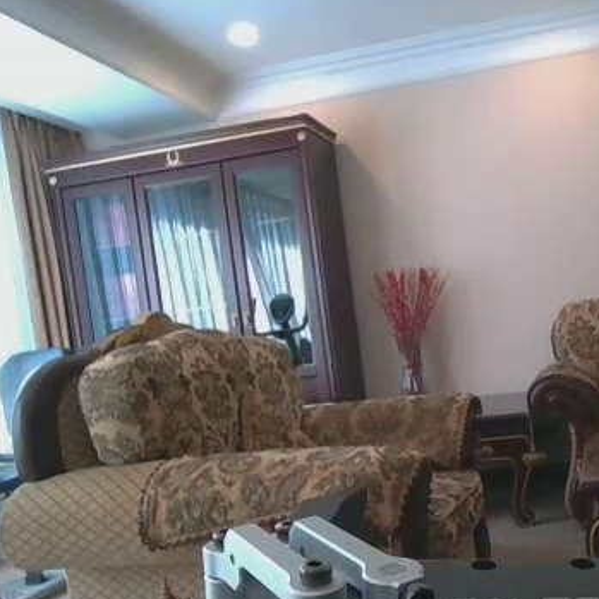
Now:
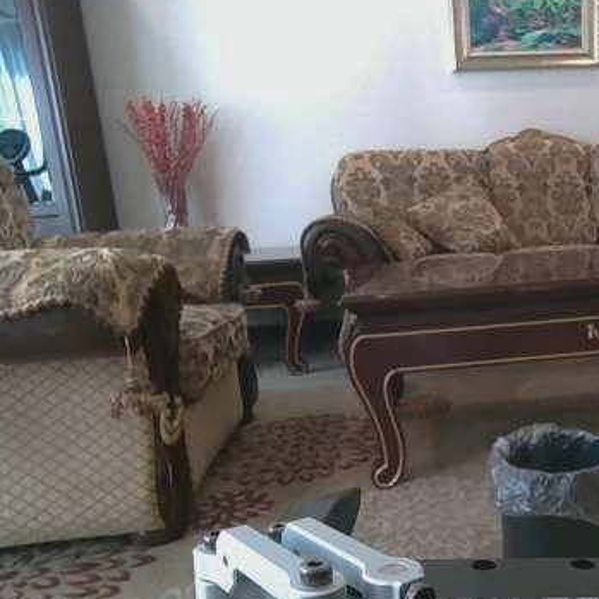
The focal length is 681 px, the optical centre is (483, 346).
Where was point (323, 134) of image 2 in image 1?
[543, 286]
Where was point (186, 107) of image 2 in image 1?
[422, 272]
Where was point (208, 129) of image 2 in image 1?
[440, 289]
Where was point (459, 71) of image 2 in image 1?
out of view
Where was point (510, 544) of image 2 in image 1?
out of view
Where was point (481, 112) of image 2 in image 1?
out of view
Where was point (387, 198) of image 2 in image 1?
out of view
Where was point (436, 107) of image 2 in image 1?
out of view
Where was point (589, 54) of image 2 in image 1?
out of view
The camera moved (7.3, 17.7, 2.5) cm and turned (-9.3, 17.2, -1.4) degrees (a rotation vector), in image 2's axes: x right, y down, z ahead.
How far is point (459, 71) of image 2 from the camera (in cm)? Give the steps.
Same point in image 1: out of view, so can't triangulate
Depth ≈ 360.8 cm
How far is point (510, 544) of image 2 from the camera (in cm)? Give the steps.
Same point in image 1: out of view, so can't triangulate
Depth ≈ 128.1 cm
